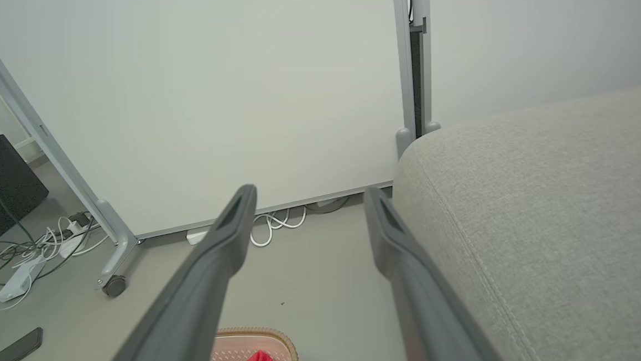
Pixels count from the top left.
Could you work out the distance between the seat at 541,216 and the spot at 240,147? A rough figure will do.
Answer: 666 millimetres
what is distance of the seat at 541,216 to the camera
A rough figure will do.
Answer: 248 millimetres
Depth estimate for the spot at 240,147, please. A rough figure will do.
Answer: 742 millimetres
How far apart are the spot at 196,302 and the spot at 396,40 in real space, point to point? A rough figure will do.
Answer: 693 millimetres
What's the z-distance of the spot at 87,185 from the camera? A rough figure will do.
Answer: 788 millimetres
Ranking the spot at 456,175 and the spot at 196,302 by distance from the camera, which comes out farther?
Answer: the spot at 456,175
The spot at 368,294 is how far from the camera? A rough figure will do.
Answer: 618 millimetres
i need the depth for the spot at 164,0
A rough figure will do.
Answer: 551 millimetres
